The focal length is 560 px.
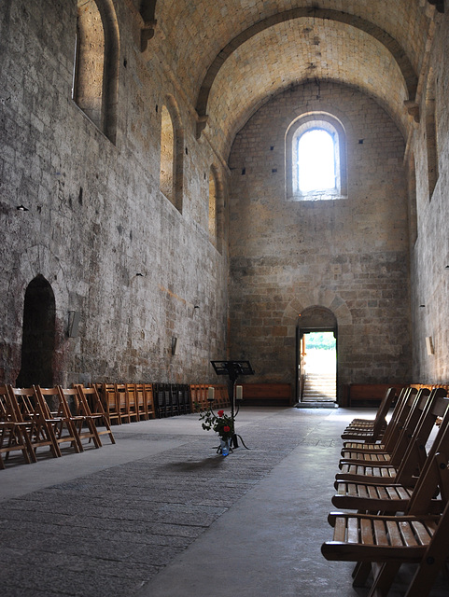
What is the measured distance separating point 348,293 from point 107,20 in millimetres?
11180

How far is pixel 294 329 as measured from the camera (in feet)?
61.2

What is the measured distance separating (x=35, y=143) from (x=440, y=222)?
8.03 meters

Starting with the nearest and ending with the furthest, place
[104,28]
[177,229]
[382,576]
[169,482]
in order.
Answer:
1. [382,576]
2. [169,482]
3. [104,28]
4. [177,229]

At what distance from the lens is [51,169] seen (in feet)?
27.6

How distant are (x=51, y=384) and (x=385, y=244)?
1300 cm

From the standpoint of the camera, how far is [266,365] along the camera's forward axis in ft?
61.3

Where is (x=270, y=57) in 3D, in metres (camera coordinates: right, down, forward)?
(1.41, -7.45, 17.41)

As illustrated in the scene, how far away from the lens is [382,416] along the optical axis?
521 cm

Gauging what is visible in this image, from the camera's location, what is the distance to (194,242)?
15516mm

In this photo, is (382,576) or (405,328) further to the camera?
(405,328)

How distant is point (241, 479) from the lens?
4230 millimetres

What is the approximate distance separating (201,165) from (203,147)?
27.2 inches

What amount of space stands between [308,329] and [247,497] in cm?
1681

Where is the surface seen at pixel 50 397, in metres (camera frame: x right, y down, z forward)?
(-2.59, 1.48, 8.41)

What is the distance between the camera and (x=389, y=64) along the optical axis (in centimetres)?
1602

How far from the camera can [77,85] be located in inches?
424

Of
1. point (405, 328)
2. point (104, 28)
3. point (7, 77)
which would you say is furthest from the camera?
point (405, 328)

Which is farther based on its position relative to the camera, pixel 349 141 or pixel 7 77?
pixel 349 141

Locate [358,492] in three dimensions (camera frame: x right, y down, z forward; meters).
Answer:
(0.58, 0.84, 2.43)

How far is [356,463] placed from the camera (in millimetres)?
3271

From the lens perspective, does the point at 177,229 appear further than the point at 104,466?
Yes

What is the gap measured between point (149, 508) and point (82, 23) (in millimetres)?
9952
